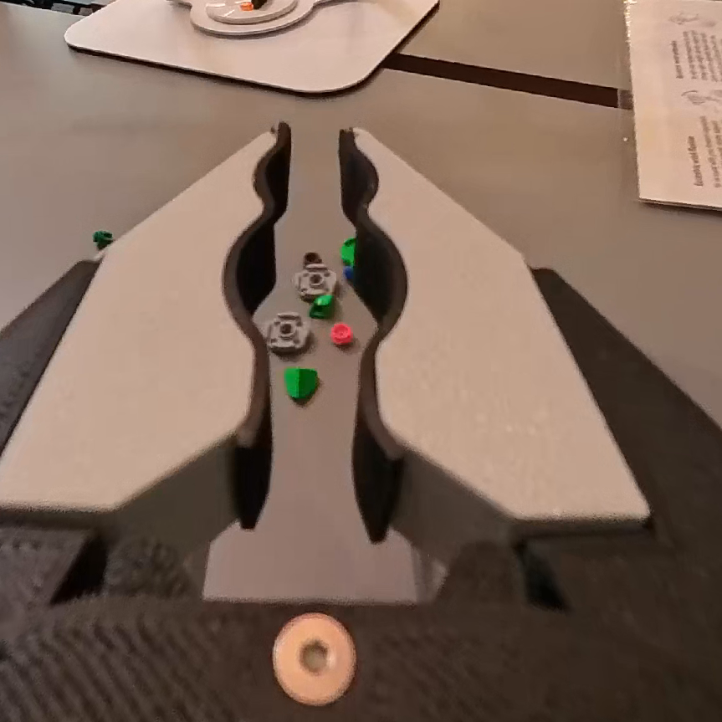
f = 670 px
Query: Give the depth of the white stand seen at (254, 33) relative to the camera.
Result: It's about 391 millimetres away.
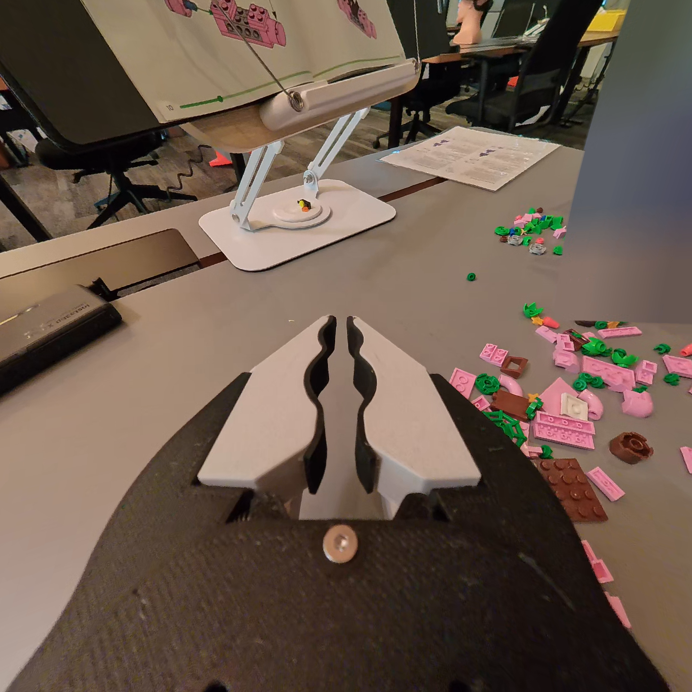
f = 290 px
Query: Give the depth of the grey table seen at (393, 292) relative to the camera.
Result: It's about 283 millimetres away.
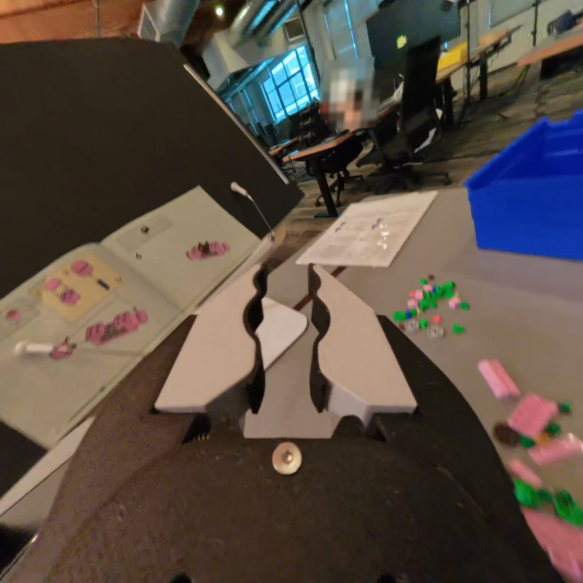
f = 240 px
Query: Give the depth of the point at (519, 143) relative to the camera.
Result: It's about 345 millimetres away.
